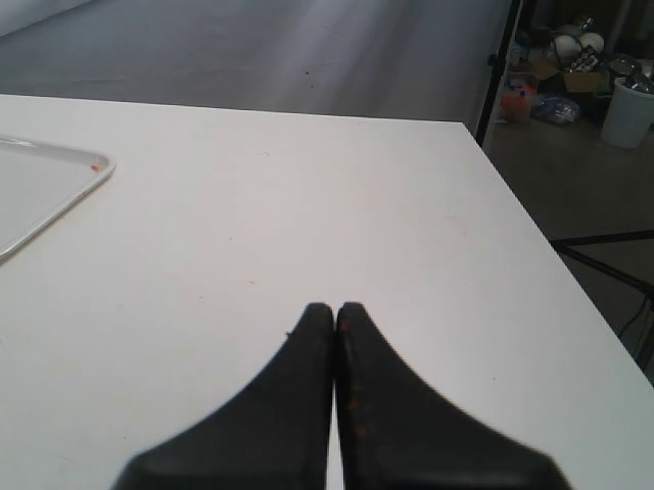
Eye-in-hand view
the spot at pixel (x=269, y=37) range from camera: 1.167 m.
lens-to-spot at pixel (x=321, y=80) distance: 1.230 m.
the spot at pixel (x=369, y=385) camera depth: 0.079 m.
